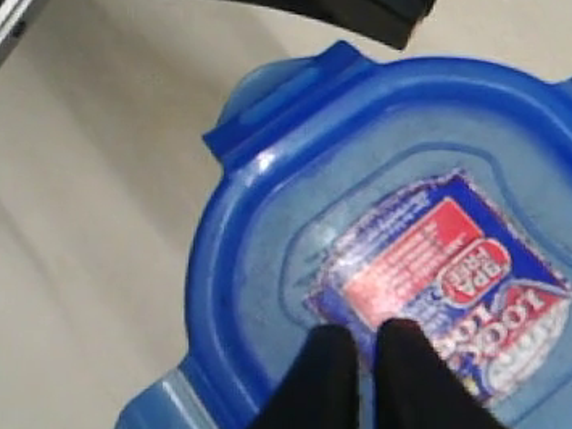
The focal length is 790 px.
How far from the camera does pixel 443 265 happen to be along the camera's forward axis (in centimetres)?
13.0

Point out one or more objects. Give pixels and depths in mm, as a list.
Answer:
- sticker (455, 274): 130 mm
- blue lid (527, 149): 134 mm

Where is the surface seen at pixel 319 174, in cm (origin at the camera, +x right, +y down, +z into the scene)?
(0.6, -0.7, 13.6)

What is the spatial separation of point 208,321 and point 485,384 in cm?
4.6

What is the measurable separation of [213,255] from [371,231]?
27mm

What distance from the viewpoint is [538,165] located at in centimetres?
13.3

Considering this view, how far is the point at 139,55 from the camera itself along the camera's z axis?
33.1 cm

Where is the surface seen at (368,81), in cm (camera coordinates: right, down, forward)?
(1.4, -2.3, 13.9)

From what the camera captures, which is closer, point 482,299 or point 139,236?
point 482,299

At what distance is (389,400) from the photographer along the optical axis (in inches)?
3.70

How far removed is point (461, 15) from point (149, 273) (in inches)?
6.36

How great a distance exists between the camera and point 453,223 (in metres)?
0.132

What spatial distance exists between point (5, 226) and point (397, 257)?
230 millimetres

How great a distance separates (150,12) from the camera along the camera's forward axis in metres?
0.335

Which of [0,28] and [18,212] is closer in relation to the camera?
[0,28]

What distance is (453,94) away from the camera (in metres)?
0.137

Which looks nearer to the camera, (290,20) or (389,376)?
(389,376)

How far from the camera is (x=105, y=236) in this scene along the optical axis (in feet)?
1.037
